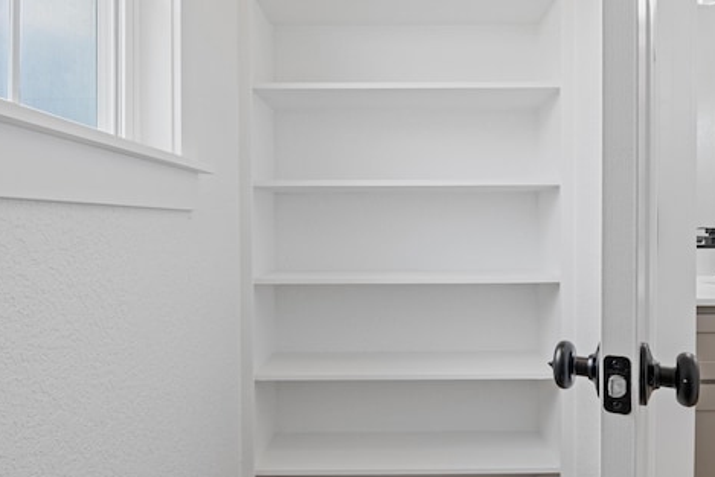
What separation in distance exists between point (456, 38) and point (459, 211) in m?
0.67

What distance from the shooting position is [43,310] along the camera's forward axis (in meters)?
0.88

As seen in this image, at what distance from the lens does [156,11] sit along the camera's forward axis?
1.41m

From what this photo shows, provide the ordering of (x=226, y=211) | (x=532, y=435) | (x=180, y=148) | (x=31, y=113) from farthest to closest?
1. (x=532, y=435)
2. (x=226, y=211)
3. (x=180, y=148)
4. (x=31, y=113)

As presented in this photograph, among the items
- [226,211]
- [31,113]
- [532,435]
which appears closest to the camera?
[31,113]

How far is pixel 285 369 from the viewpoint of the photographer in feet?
6.89

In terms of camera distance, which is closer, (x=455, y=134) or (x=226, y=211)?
(x=226, y=211)

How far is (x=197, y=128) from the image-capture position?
60.4 inches

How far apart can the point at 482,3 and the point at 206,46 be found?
982 mm

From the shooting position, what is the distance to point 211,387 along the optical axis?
5.40ft

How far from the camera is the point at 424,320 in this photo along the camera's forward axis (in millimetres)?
2387

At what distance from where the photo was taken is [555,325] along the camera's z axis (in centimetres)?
202

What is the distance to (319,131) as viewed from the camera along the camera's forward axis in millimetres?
2358

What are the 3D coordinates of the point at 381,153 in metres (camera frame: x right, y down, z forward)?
(0.10, -0.34, 2.36)

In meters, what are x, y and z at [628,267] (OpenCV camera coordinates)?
(0.33, 0.03, 0.71)

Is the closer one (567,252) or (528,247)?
(567,252)

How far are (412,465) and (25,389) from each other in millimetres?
1466

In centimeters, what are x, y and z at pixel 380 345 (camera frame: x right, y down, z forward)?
(9, 42, 239)

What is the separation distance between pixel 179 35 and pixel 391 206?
3.79 ft

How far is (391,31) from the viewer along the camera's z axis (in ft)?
7.60

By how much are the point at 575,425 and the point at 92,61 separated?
66.9 inches

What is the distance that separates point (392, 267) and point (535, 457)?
85 centimetres
